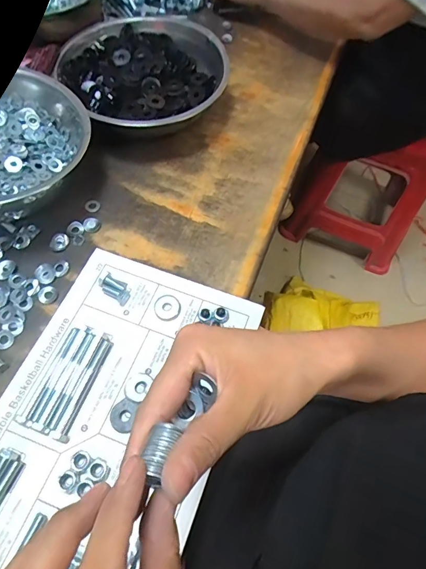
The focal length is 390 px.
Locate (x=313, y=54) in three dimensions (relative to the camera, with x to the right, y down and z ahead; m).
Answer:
(0.196, -0.445, 0.740)

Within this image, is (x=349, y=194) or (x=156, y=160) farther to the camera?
(x=349, y=194)

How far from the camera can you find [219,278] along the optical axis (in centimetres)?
49.0

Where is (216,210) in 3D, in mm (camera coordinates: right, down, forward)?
(5, -104, 541)

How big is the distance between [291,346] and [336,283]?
1.213 metres

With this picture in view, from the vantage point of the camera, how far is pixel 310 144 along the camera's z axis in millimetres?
1057

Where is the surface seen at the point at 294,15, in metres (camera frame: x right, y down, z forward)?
(0.148, -0.488, 0.691)

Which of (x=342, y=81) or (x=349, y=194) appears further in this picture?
(x=349, y=194)

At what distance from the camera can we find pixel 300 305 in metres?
1.023

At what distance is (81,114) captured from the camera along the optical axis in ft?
1.695

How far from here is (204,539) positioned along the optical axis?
40.7 centimetres

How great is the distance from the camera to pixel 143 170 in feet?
1.856

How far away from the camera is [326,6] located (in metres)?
0.655

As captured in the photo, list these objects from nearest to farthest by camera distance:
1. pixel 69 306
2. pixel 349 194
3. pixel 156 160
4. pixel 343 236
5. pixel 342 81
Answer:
1. pixel 69 306
2. pixel 156 160
3. pixel 342 81
4. pixel 343 236
5. pixel 349 194

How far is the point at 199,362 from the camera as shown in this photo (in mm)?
208

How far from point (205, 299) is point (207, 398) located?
260 millimetres

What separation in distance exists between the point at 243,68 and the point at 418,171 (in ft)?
1.941

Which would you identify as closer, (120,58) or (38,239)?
(38,239)

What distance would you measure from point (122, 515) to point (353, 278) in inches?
52.80

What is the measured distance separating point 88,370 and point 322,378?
285mm

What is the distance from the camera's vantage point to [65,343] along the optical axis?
0.437m

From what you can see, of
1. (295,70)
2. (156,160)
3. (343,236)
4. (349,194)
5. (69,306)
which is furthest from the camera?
(349,194)

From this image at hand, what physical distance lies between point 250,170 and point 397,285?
1.045m
